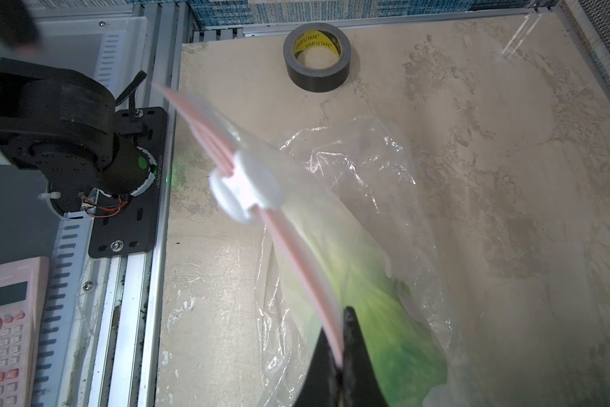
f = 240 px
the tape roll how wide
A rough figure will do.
Approx. 103 mm.
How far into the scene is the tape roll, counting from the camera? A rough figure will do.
Approx. 400 mm.
